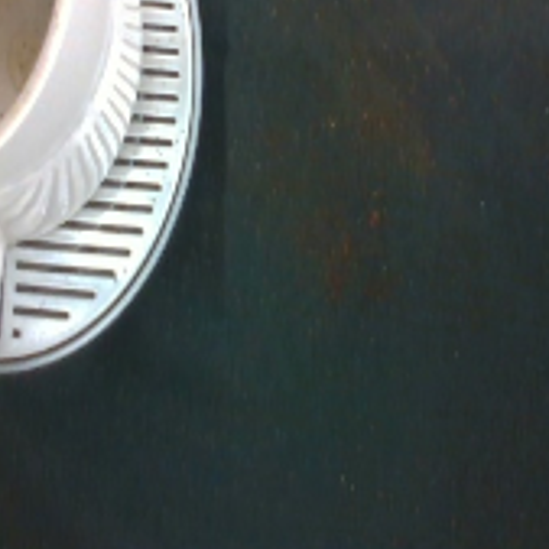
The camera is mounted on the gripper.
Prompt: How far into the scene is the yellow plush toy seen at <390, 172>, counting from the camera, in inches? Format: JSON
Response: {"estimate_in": null}

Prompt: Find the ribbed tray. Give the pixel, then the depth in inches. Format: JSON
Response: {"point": [108, 242], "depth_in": 11.8}

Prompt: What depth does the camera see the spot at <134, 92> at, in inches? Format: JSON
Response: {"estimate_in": 11.7}

